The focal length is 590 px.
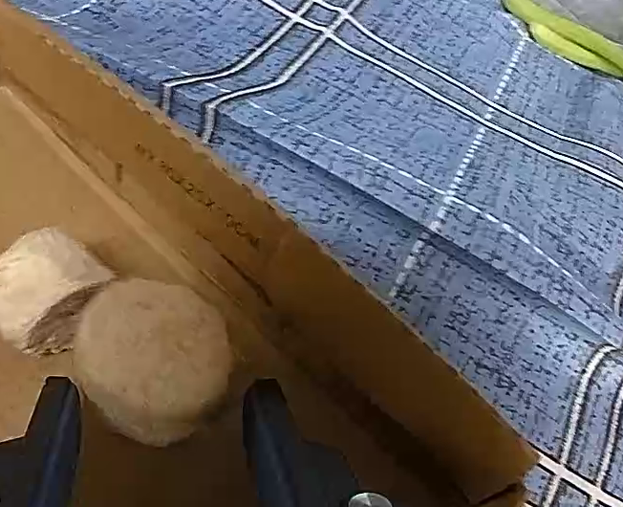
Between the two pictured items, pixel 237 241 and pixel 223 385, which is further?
pixel 237 241

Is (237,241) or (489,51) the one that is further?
(489,51)

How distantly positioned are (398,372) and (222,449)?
0.150ft

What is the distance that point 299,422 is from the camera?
140 mm

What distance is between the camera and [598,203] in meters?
0.205

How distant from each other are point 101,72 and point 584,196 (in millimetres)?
173

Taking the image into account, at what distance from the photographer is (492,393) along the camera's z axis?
15.8cm

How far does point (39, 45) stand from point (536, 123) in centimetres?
18.9

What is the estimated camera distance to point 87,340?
0.110 m

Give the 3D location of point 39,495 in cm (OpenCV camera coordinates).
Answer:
(-3.9, 3.7, 7.6)

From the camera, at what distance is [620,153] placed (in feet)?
0.743

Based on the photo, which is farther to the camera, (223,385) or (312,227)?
(312,227)

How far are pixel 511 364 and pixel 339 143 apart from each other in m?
0.083

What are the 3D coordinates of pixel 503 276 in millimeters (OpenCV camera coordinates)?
(55, 7, 162)

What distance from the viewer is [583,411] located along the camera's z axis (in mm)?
161

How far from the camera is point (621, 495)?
0.149 m

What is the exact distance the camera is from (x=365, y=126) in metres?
0.201
